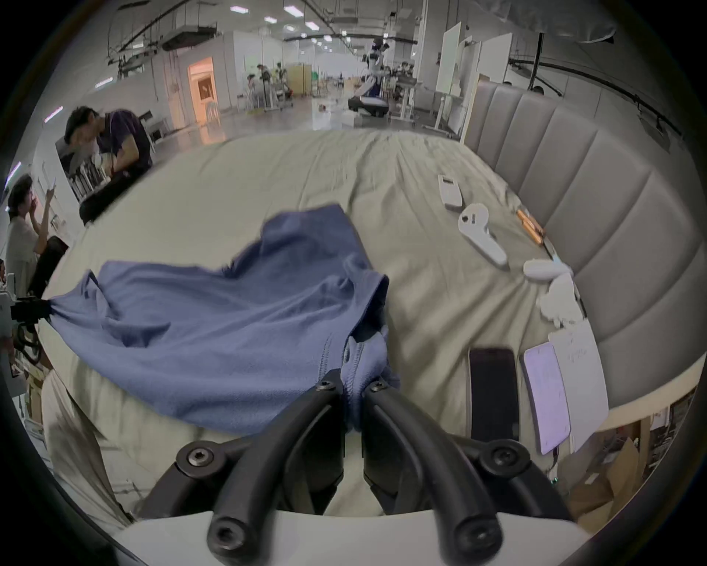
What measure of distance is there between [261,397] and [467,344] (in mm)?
237

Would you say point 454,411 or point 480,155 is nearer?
point 454,411

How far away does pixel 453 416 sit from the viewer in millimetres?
183

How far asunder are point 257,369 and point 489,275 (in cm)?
35.3

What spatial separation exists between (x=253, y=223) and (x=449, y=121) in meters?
4.16

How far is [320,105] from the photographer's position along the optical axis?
11.407ft

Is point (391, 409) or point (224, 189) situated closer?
point (391, 409)

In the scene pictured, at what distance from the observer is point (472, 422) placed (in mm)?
172

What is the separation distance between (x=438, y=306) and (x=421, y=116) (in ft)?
15.94

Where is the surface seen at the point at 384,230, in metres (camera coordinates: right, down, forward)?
(0.053, -0.091, 0.347)

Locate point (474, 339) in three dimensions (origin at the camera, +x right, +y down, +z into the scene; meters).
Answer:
(0.156, 0.072, 0.235)

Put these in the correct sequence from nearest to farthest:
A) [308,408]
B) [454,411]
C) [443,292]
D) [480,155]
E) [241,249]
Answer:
1. [308,408]
2. [454,411]
3. [443,292]
4. [241,249]
5. [480,155]

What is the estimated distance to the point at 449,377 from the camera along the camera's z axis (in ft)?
0.69

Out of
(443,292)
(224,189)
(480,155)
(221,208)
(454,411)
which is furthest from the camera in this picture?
(480,155)

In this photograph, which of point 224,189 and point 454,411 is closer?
point 454,411

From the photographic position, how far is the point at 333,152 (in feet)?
1.82

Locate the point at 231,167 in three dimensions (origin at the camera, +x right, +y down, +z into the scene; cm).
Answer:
(-38.0, -36.0, 51.1)

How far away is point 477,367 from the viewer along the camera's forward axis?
8.22 inches

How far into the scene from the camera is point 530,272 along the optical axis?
30.1cm

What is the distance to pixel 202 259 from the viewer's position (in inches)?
11.55

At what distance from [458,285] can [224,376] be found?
1.043ft

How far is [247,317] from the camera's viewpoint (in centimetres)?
21.2

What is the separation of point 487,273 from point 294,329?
30.6 centimetres
